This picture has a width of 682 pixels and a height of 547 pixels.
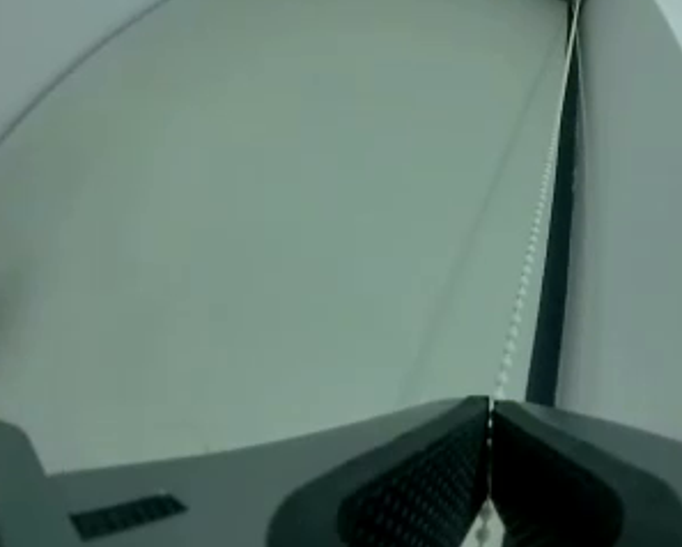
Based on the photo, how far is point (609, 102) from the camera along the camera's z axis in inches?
12.15

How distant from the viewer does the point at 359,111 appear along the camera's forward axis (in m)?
0.415

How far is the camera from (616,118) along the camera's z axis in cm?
28.1

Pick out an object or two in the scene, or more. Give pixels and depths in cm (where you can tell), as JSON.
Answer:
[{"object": "pale grey-green fabric roller blind", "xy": [256, 164], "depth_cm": 38.9}, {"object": "thin white beaded chain", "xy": [540, 182]}]

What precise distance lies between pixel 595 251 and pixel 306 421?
11.95 inches

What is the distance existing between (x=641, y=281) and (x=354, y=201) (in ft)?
0.921

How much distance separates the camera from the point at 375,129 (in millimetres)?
402

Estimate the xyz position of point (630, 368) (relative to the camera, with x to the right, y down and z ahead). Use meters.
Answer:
(0.188, 0.075, 0.180)

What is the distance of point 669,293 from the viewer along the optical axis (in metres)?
0.155

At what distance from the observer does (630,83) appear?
0.259 metres

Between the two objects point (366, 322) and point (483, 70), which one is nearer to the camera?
point (366, 322)

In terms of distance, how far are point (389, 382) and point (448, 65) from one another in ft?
1.469

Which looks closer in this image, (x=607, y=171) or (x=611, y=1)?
(x=607, y=171)

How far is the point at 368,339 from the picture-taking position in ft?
1.022

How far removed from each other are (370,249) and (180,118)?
0.967 feet

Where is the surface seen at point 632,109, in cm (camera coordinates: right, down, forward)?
(29.0, -17.1, 24.4)

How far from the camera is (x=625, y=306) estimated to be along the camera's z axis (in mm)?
203
